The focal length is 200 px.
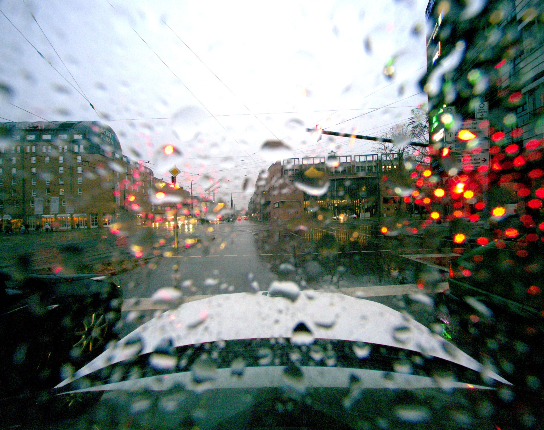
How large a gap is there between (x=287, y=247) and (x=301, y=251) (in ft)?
3.30

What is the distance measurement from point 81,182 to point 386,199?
9449cm

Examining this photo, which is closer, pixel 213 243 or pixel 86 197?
pixel 213 243

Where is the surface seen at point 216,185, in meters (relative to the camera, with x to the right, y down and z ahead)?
(-3.32, -1.55, 11.40)

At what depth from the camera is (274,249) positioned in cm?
907

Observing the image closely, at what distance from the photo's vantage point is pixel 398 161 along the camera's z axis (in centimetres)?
1372

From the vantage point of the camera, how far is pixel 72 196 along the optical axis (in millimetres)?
52232

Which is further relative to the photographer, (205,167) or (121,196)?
(121,196)

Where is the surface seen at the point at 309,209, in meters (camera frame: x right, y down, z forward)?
(10.80, -1.27, 66.01)

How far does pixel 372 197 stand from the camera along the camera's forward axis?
6381 cm

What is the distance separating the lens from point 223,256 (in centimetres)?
771

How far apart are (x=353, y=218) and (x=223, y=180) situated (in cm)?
4079

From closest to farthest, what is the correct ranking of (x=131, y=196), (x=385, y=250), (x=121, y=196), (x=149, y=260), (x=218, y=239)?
(x=149, y=260)
(x=385, y=250)
(x=218, y=239)
(x=121, y=196)
(x=131, y=196)

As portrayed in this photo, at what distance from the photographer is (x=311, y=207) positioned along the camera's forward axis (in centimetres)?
5850

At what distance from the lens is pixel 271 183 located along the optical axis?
79.4m

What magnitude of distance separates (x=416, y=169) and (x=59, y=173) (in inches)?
3008

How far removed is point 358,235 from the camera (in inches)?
584

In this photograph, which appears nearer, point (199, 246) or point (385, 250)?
point (385, 250)

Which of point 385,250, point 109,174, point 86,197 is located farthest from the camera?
point 109,174

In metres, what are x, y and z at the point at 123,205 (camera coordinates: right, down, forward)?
(-47.01, -2.48, 62.72)

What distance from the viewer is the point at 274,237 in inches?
555

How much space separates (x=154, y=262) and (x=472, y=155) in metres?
17.0

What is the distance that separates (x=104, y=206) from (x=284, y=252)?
65.2 metres
